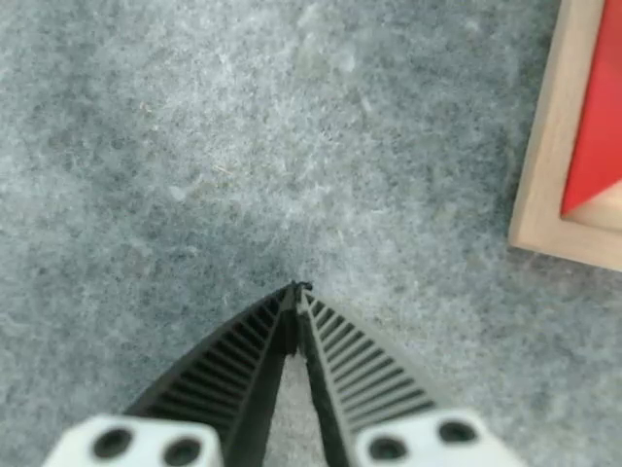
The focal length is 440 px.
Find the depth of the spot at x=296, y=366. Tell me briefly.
About 133 mm from the camera.
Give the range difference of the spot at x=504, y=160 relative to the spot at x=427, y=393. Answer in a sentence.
The gap is 50 mm.
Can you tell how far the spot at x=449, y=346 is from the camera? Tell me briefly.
Roughly 131 mm.
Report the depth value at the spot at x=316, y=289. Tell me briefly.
Roughly 135 mm from the viewpoint.
